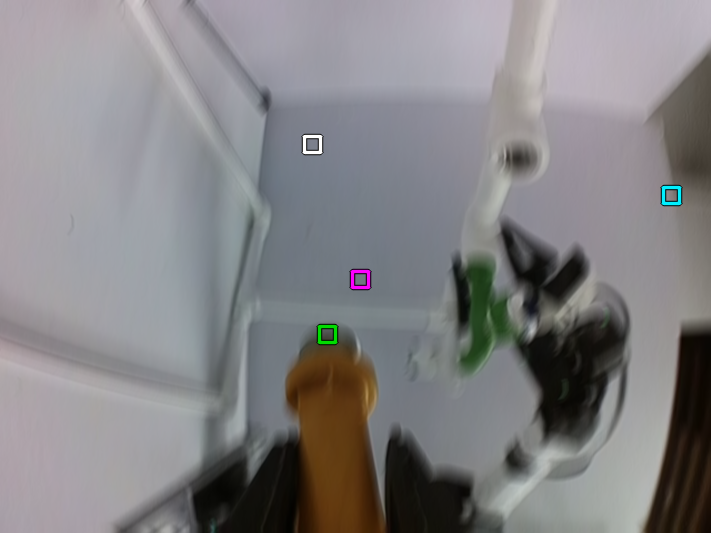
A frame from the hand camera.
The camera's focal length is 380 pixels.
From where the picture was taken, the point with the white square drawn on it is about 79.3 cm away.
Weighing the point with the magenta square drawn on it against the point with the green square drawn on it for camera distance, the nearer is the point with the green square drawn on it.
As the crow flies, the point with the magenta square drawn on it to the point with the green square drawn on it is 63.1 cm.
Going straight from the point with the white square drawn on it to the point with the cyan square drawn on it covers 85.0 cm.
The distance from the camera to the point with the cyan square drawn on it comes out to 64.8 cm.
